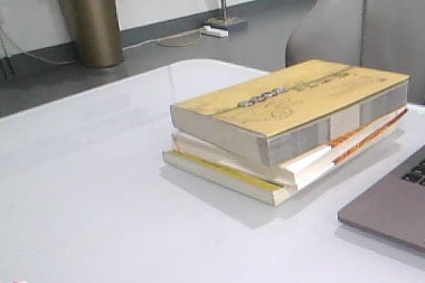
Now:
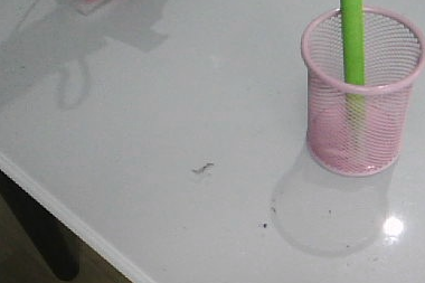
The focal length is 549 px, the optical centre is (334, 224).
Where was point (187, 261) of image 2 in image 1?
out of view
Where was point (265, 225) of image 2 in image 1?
out of view
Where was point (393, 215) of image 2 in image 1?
out of view
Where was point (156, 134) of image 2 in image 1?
out of view
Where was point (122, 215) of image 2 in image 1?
out of view
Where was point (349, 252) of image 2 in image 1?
out of view
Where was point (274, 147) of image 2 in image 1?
out of view
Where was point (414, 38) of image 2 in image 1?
out of view
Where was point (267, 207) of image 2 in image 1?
out of view
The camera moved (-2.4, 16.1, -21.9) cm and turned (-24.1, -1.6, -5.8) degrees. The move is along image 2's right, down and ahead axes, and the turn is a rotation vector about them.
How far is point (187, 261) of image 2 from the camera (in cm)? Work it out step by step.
Same point in image 1: out of view, so can't triangulate
Depth ≈ 40.1 cm
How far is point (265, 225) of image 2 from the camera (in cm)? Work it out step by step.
Same point in image 1: out of view, so can't triangulate
Depth ≈ 42.1 cm
